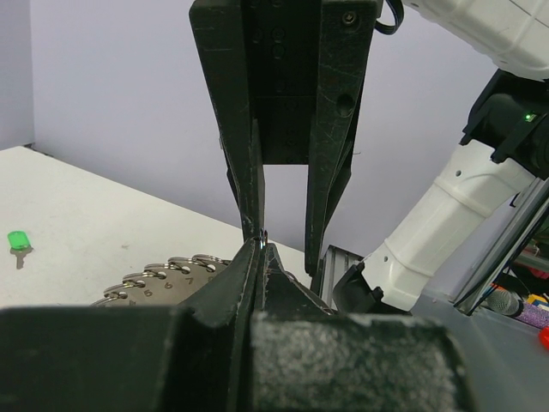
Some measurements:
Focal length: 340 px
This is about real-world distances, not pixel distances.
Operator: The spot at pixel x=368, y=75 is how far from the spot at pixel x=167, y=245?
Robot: ~46.3 centimetres.
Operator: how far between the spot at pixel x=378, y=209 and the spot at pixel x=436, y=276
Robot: ~19.3 centimetres.
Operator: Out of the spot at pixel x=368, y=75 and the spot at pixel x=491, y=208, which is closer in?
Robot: The spot at pixel x=491, y=208.
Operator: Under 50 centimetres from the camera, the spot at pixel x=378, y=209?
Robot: Nope.
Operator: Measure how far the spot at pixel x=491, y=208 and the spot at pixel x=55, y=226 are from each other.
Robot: ~61.9 centimetres.
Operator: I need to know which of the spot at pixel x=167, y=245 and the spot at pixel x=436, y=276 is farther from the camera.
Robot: The spot at pixel x=436, y=276.
